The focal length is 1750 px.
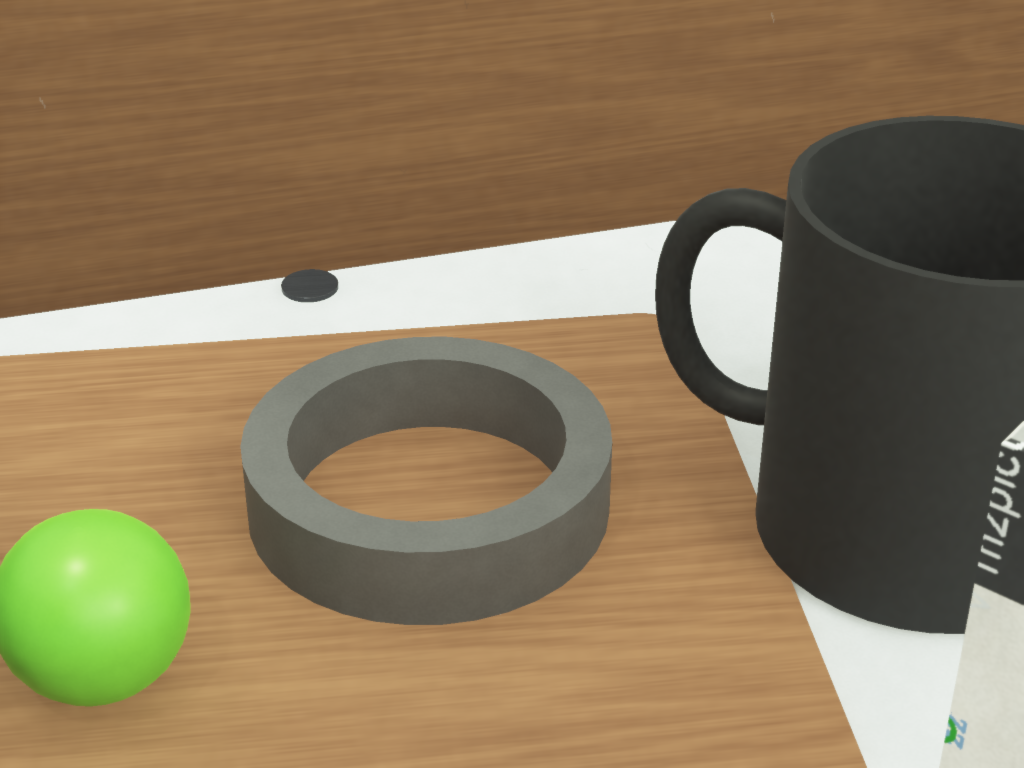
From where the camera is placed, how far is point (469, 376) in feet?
1.67

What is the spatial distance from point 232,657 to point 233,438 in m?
0.10

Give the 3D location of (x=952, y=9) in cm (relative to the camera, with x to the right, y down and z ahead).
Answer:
(24.8, -21.0, 98.4)

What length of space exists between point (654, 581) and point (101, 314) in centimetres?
22.2

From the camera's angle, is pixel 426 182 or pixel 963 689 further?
pixel 426 182

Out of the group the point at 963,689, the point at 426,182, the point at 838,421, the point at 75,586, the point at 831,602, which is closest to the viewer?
the point at 963,689

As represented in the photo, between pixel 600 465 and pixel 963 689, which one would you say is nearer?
pixel 963 689

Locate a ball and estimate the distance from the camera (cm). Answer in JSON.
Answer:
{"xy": [91, 607], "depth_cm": 39.7}

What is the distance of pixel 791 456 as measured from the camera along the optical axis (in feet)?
1.47

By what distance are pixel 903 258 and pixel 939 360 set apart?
8.7 centimetres

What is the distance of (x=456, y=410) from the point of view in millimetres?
518

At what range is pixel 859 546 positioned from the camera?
0.44 meters

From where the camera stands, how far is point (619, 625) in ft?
1.47

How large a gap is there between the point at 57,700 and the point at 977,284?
232 mm

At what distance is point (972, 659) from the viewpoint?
25.8cm

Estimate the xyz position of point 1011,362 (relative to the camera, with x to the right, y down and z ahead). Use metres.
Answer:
(0.114, -0.005, 0.400)

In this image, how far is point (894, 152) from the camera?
0.47m

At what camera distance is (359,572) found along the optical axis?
0.44 m
